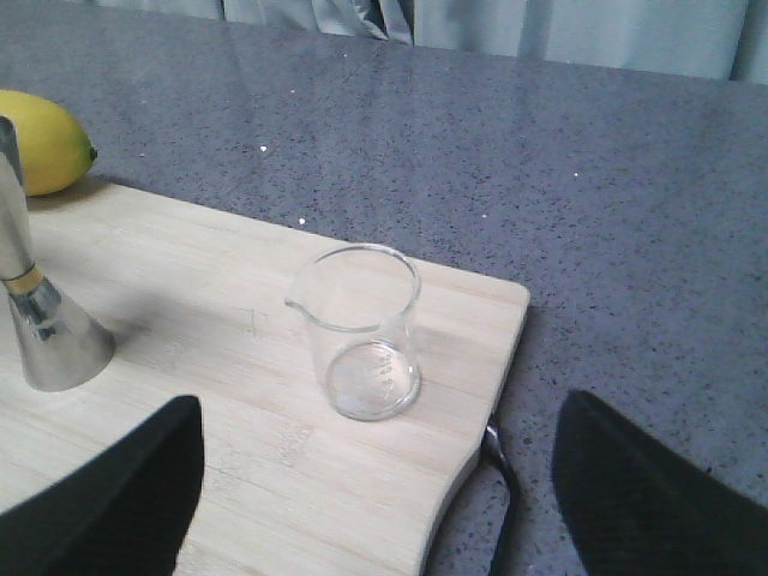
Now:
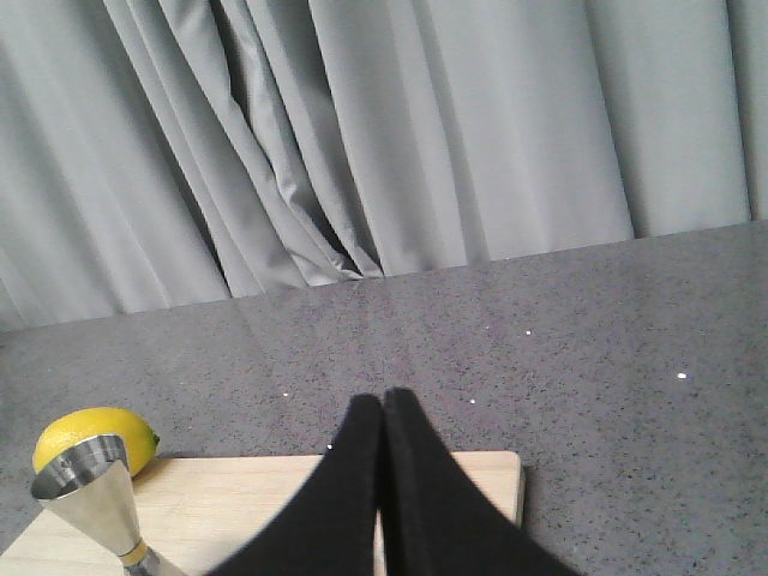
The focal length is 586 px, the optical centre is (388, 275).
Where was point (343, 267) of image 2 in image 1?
[367, 17]
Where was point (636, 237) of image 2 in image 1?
[732, 78]
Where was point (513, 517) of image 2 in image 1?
[505, 359]
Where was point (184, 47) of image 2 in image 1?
out of view
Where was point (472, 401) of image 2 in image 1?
[483, 215]
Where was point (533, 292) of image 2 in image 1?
[590, 109]
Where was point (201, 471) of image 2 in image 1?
[142, 205]
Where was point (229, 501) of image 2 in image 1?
[168, 248]
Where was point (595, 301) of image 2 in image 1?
[663, 140]
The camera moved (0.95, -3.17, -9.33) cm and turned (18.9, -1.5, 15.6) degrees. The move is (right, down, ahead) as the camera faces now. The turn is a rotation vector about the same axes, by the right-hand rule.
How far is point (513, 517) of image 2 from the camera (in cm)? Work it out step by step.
In image 1: (505, 359)
Lens distortion: small
With the camera's turn undone = (505, 359) rotated by (-18.9, 1.5, -15.6) degrees = (582, 530)
Parallax in x = 582 − 513 = 69 px
Pixels from centre = 582 − 388 = 194 px
Depth = (focal length × move right − pixels from centre × move ahead) / parallax = (586 × 0.95 − 194 × (-9.33)) / 69 = (556.7 − (-1810.02)) / 69 = 2366.72 / 69 = 34.3 cm
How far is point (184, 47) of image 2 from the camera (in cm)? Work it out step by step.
In image 1: out of view, so can't triangulate
Depth by eye ≈ 64.9 cm
